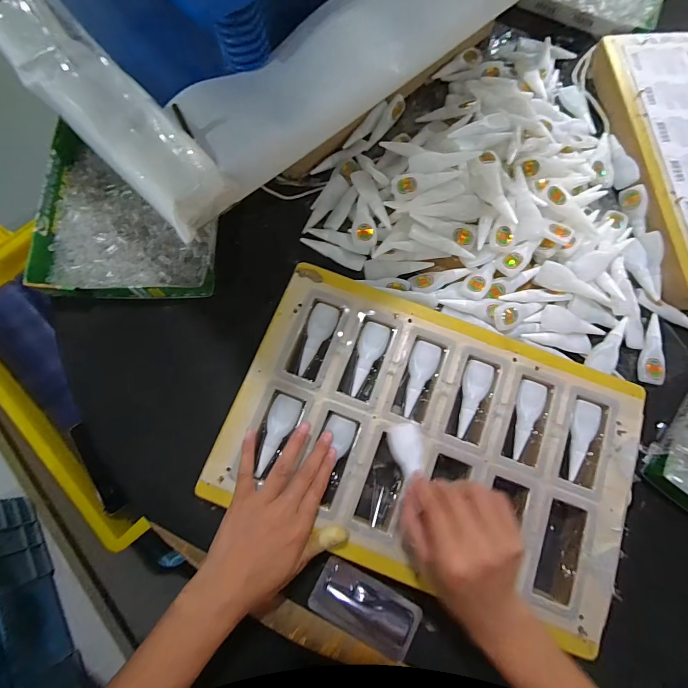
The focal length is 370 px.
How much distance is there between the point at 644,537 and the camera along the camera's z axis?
17.82 inches

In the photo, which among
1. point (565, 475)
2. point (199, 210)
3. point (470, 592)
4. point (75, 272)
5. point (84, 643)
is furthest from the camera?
point (84, 643)

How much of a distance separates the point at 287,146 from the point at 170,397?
1.134 feet

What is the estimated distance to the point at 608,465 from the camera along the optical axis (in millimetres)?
392

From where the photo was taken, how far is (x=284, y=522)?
334 mm

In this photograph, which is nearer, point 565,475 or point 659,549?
point 565,475

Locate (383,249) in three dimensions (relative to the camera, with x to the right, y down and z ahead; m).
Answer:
(0.049, -0.116, 0.459)

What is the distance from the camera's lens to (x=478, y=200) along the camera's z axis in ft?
1.521

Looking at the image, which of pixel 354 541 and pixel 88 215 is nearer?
pixel 354 541

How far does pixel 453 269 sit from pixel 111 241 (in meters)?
0.425

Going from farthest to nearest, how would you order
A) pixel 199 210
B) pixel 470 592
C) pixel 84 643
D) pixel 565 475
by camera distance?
pixel 84 643
pixel 565 475
pixel 199 210
pixel 470 592

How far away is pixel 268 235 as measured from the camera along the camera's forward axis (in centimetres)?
51.1

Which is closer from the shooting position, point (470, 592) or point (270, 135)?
point (470, 592)

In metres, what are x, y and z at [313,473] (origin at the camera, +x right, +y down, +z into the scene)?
(-0.029, 0.125, 0.363)

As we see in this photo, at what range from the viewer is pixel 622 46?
537mm

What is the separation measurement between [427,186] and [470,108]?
155 millimetres

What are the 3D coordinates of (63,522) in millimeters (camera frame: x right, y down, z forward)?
(-465, 295, 619)

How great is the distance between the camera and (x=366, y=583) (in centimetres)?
38.6

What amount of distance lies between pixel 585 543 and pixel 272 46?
56.7cm

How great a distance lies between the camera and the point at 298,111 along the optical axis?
0.354 metres

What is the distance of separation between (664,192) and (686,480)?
0.352 metres

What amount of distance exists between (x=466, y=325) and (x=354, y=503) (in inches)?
9.06

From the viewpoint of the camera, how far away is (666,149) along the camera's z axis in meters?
0.496
